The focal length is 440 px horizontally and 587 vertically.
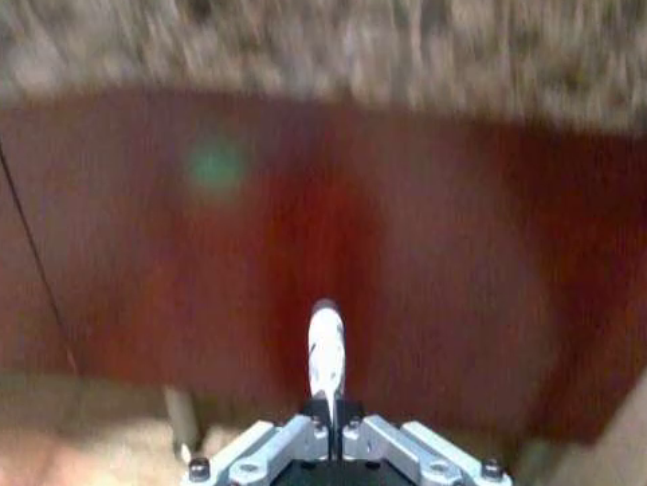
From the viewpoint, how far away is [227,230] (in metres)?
0.489

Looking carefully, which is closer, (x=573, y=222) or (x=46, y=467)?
(x=573, y=222)

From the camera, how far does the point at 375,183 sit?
0.445 metres

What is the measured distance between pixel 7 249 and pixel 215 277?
0.870ft

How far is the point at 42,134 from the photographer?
1.460 feet

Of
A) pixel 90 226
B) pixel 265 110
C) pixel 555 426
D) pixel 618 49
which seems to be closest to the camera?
pixel 618 49

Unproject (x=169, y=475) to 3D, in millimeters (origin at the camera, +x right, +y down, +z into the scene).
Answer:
(-286, 323, 779)

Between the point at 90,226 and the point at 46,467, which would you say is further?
the point at 46,467

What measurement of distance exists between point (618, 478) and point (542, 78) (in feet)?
1.555

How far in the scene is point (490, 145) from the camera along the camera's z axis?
414 millimetres

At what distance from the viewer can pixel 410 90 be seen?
0.358 m

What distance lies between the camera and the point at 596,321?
51.4 centimetres

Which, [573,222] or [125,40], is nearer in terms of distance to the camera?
[125,40]

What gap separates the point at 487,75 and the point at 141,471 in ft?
2.490

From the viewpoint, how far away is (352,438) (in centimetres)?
17.8

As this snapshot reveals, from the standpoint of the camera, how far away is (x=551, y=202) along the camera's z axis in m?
0.438

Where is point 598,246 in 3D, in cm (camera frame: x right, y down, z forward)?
(28.2, 0.3, 46.0)

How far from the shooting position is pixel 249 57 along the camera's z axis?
13.92 inches

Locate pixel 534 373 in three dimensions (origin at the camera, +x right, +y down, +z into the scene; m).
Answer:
(0.271, 0.127, 0.567)

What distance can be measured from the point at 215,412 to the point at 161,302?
354 mm

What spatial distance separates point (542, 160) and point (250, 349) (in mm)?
385

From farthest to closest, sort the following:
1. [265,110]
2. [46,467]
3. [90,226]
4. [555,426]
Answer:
1. [46,467]
2. [555,426]
3. [90,226]
4. [265,110]

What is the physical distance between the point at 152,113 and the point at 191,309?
0.678ft
